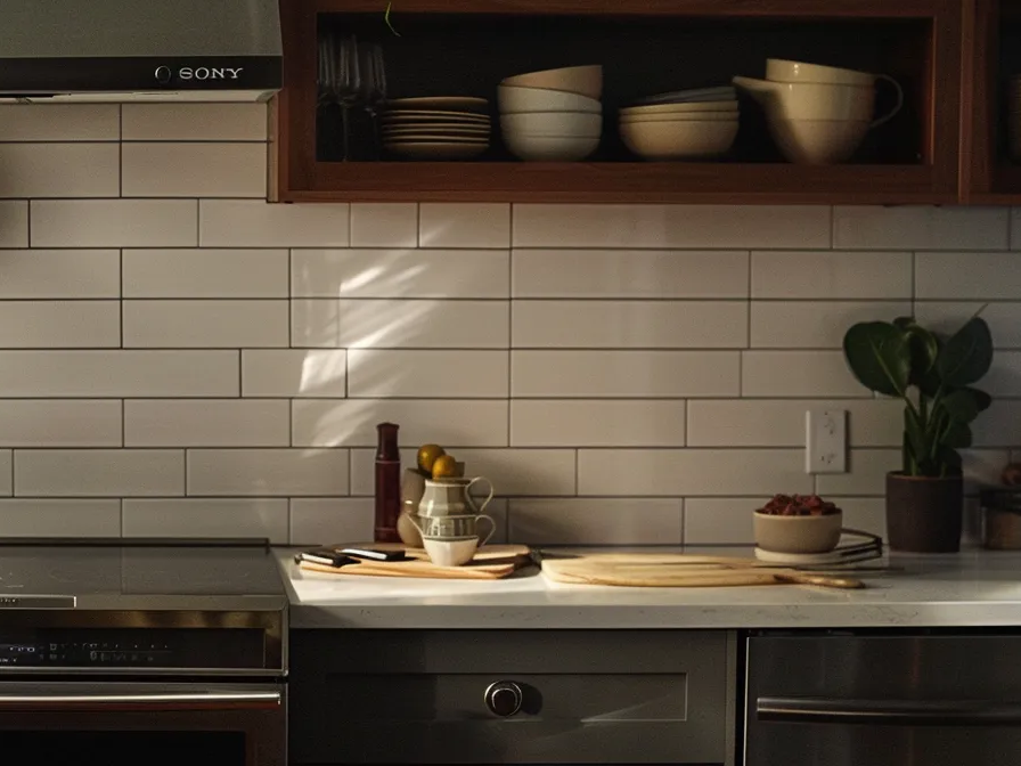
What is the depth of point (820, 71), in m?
2.619
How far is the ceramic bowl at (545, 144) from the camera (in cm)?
260.9
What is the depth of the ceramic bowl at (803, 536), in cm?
262.9
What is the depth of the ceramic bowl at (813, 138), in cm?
262.7
